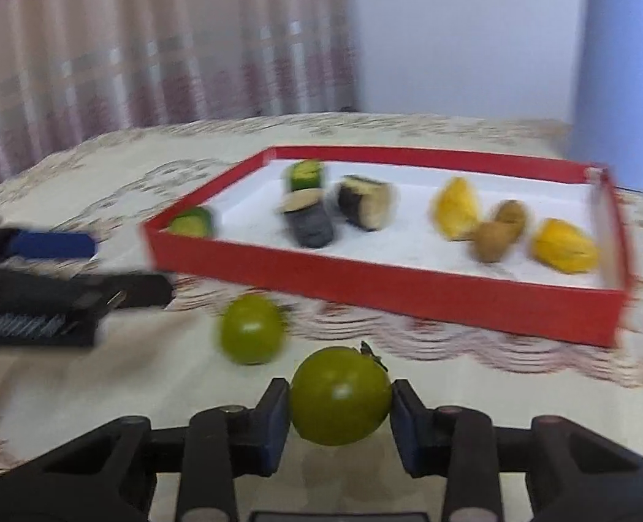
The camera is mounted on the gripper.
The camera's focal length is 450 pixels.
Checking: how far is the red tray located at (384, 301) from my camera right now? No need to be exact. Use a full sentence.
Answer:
The z-distance from the camera to the red tray located at (384, 301) is 25 centimetres.
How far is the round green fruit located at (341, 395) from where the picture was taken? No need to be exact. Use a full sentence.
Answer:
The z-distance from the camera to the round green fruit located at (341, 395) is 12 centimetres.
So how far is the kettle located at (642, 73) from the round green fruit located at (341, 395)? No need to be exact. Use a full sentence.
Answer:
The estimated distance from the round green fruit located at (341, 395) to the kettle located at (642, 73) is 42 centimetres.
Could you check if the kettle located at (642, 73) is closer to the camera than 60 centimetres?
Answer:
Yep.
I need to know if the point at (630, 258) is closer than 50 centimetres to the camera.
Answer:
Yep.
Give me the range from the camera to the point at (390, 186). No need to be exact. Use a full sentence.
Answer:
Looking through the camera, the point at (390, 186) is about 33 centimetres away.
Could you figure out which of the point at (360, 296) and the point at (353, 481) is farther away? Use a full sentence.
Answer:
As for the point at (360, 296) and the point at (353, 481), the farther away is the point at (360, 296).
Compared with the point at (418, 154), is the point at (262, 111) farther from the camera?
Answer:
Yep.
